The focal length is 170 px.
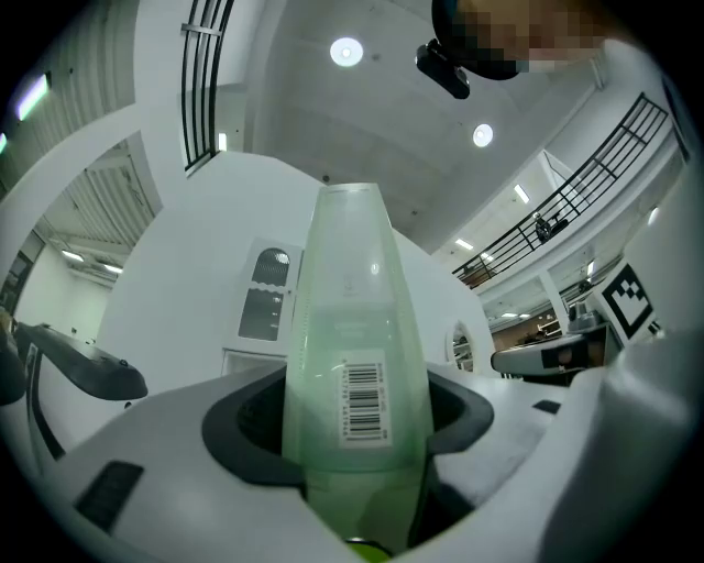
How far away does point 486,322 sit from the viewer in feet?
6.588

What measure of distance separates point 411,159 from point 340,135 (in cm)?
194.9

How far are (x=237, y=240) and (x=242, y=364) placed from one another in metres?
0.840

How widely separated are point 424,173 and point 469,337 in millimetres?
4425

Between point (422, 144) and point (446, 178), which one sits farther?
point (446, 178)

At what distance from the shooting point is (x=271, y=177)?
5.375ft

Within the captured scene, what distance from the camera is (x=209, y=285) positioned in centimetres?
79.2

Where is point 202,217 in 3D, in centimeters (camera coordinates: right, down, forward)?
(-117.2, -50.1, 100.6)

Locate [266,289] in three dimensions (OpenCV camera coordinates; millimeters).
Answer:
(-432, 47, 793)

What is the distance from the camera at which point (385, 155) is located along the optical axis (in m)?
3.665

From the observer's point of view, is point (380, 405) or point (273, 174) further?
point (273, 174)

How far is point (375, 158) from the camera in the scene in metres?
3.738

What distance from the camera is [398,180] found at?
4228 mm

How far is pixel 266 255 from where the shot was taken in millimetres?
881

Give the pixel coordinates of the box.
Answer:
(355,363)

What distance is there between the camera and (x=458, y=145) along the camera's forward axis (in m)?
3.156

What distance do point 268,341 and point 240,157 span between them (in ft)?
7.739
